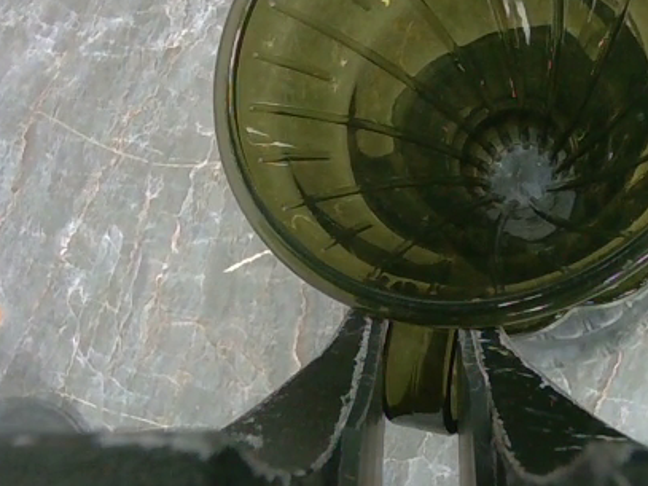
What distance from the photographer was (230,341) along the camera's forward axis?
0.33 metres

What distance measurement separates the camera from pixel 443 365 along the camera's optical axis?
12.8 cm

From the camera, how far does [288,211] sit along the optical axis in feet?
0.49

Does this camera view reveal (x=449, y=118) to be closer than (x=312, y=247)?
No

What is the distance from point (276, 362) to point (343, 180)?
0.17m

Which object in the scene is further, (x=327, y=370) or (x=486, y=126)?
(x=486, y=126)

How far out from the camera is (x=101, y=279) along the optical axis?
0.36 m

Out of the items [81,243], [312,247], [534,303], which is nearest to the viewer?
[534,303]

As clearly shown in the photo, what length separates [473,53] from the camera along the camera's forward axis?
18.1cm

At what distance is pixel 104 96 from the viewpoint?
0.39 m

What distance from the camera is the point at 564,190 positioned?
18.6 cm

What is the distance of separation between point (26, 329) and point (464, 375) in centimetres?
32.3

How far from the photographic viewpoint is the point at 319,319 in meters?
0.31

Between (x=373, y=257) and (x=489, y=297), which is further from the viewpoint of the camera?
(x=373, y=257)

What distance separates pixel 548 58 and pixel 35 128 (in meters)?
0.32

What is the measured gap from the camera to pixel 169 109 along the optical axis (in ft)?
1.22

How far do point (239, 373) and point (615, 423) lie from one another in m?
0.17

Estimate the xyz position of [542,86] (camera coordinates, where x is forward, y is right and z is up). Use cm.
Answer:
(18.2, 6.0, 4.3)

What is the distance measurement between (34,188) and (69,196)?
0.02 metres

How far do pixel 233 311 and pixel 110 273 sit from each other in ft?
0.24

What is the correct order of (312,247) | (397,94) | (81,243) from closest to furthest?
(312,247)
(397,94)
(81,243)

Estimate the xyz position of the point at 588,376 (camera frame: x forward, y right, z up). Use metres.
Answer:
(0.263, 0.105, -0.054)

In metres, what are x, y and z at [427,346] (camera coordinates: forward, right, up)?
(0.130, 0.020, -0.020)
